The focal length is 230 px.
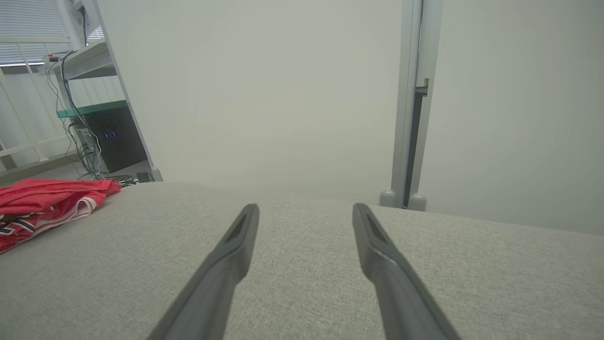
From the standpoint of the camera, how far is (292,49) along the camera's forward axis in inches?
21.54

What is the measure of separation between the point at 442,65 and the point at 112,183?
2.222 ft

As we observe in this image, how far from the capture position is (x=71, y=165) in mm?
2130

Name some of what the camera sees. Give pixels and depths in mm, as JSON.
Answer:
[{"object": "garment", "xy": [42, 198], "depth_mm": 289}, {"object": "grey post", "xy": [407, 116], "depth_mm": 511}]

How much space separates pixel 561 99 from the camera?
0.383 metres

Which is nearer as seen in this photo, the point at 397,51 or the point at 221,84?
the point at 397,51

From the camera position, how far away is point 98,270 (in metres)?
0.219

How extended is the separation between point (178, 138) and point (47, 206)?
1.968 ft

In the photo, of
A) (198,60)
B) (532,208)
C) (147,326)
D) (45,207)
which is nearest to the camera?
(147,326)

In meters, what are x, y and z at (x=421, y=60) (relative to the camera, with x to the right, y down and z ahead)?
(0.236, -0.258, 0.456)

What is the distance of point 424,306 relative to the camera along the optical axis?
6.1cm

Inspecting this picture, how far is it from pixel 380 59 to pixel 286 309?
1.681 ft

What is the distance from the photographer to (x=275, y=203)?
0.330m

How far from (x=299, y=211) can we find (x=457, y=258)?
0.573 feet

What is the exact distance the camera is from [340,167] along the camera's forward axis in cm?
62.5

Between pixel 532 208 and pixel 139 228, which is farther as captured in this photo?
pixel 532 208

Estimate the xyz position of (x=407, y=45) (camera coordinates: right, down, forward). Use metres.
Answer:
(0.209, -0.288, 0.455)

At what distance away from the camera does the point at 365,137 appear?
56.4 centimetres
